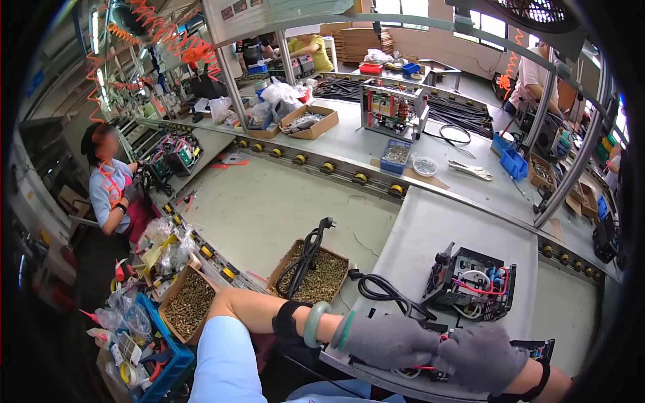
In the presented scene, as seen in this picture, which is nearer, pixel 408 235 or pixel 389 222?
pixel 408 235

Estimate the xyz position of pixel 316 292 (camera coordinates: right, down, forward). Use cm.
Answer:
(-1.1, 27.6, 54.7)

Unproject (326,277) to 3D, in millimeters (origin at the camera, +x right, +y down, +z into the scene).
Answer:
(19, 241, 581)

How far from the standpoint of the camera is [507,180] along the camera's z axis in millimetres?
601

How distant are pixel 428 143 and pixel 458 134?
0.224 m

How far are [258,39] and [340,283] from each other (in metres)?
2.797

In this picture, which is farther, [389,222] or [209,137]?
[209,137]

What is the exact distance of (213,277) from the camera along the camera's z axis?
55.5cm

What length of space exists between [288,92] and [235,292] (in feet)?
3.269

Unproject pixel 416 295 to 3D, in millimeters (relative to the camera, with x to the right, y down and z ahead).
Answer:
(251, 259, 449)

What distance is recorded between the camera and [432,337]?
188 millimetres

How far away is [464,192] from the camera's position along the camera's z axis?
24.09 inches

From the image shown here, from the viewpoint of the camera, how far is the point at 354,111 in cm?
107.8

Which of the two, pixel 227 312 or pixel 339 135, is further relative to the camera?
pixel 339 135

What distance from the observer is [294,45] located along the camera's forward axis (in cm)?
169.9

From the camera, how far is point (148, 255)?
0.562 m

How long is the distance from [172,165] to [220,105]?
1.940ft

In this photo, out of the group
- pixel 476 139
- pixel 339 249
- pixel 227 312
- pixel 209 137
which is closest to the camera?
pixel 227 312

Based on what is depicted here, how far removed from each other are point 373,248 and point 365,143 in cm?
47.0

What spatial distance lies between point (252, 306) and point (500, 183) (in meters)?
0.934

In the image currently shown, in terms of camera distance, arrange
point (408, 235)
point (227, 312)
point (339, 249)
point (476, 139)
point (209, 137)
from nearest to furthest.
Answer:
point (227, 312)
point (408, 235)
point (339, 249)
point (476, 139)
point (209, 137)

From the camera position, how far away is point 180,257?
0.539m

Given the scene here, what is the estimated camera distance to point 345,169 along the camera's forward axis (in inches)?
32.75
